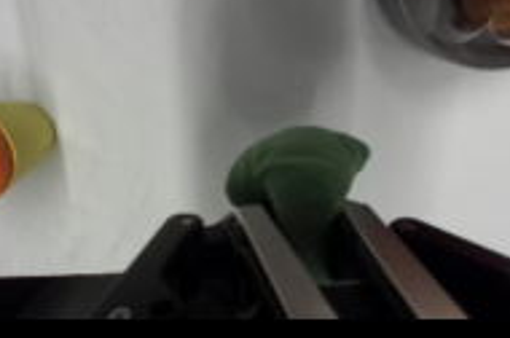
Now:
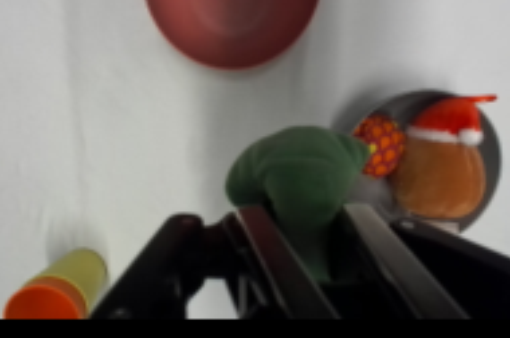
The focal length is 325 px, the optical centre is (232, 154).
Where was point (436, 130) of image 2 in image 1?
out of view
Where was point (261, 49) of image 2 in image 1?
out of view
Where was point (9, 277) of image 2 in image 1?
out of view
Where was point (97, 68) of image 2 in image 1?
out of view
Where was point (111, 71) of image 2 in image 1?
out of view
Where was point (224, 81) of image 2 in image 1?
out of view
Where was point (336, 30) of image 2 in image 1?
out of view
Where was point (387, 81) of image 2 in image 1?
out of view
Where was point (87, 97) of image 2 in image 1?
out of view
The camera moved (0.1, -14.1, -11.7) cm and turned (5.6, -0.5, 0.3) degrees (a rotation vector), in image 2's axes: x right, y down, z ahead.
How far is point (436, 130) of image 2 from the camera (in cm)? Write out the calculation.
Match in image 1: out of view, so can't triangulate
Depth by eye ≈ 32.7 cm
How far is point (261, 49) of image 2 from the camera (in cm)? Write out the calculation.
Match in image 1: out of view, so can't triangulate
Depth by eye ≈ 35.5 cm
